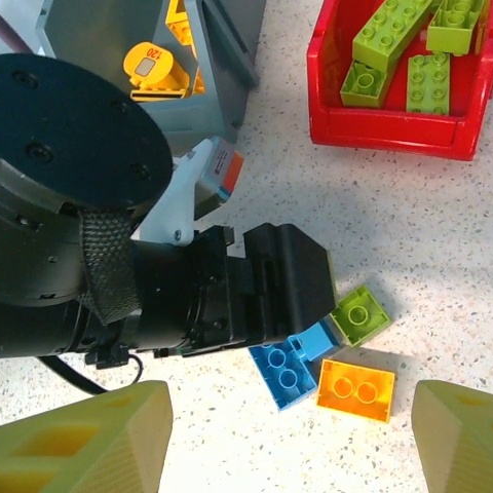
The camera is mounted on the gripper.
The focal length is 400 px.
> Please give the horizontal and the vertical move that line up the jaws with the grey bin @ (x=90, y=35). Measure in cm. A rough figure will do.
left 18 centimetres and up 9 centimetres
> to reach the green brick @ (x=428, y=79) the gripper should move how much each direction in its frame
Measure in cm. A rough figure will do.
right 11 centimetres, up 5 centimetres and forward 28 centimetres
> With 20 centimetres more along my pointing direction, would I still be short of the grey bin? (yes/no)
yes
